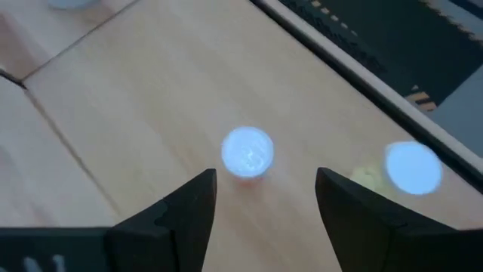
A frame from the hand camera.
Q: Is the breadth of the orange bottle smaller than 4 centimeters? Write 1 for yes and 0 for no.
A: 1
